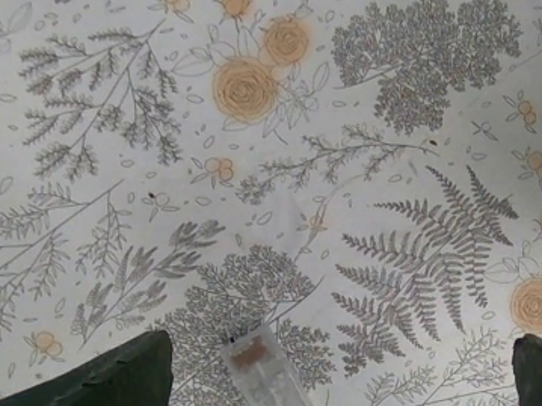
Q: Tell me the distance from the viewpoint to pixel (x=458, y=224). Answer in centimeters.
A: Its depth is about 37.6 cm.
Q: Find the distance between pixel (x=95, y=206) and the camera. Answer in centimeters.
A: Depth: 36.5 cm.
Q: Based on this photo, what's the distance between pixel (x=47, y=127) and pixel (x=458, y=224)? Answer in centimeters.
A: Best guess: 25.9 cm.
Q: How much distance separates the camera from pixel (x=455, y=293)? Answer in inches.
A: Somewhere near 14.6 in.
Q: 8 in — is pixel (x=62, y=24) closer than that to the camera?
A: no
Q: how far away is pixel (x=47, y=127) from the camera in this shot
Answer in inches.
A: It's roughly 14.6 in from the lens.
